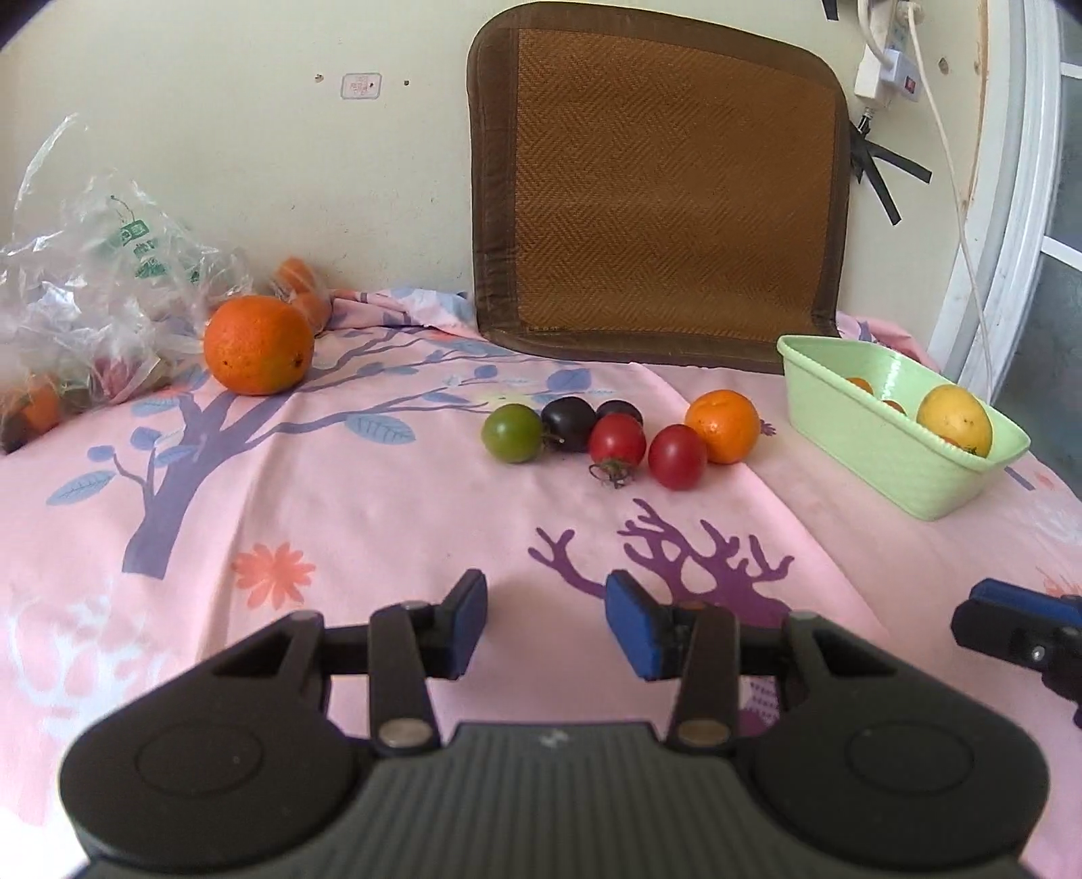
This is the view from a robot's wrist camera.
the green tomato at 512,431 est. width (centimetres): 3
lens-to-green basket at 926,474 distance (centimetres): 22
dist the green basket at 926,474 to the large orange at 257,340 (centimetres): 38
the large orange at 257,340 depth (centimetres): 24
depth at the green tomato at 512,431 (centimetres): 23
